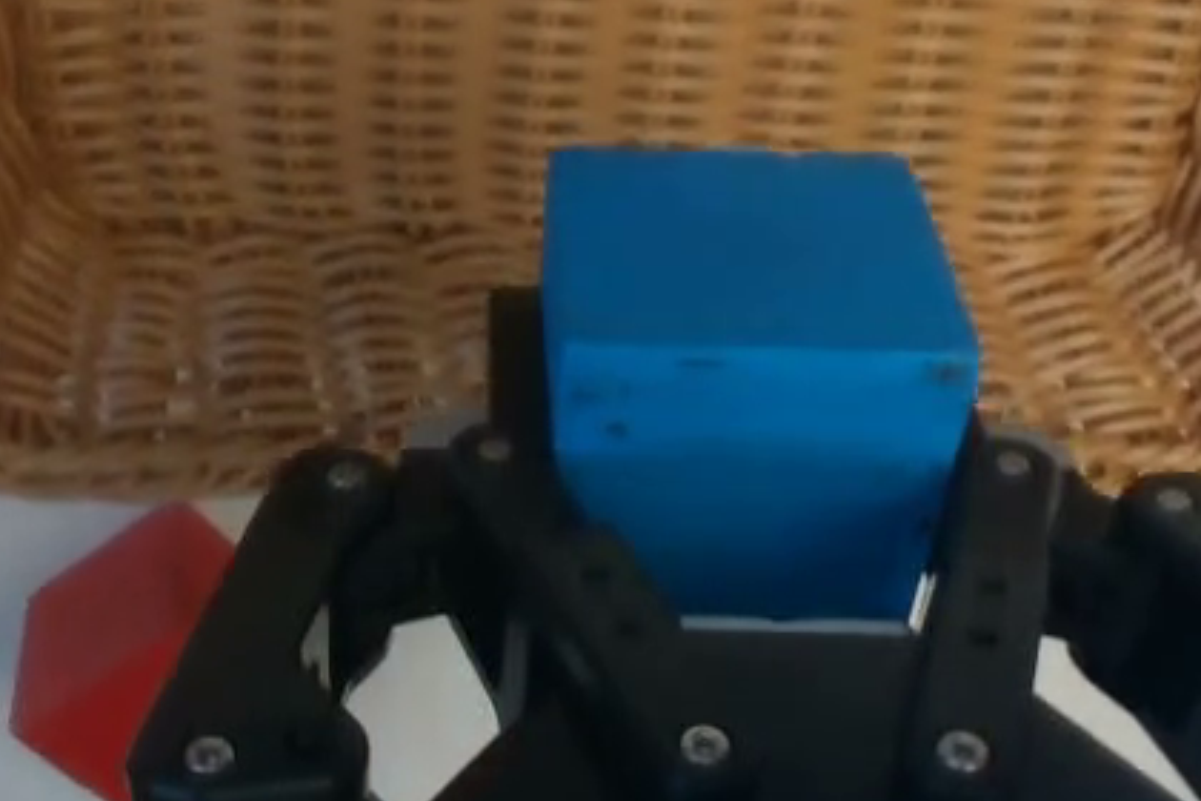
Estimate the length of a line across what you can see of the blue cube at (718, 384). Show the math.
Actual size ≈ 4.3 cm
Edges: (550, 384), (976, 384)
Apparent size = 976 − 550 = 426 px
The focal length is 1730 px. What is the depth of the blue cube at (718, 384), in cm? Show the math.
Depth = focal length × actual size / apparent size = 1730 × 4.3 / 426 = 17.5 cm
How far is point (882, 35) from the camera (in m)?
0.348
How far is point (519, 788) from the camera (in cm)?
14.4
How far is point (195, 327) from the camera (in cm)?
35.2
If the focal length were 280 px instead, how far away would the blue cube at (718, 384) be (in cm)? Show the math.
Depth = focal length × actual size / apparent size = 280 × 4.3 / 426 = 2.8 cm
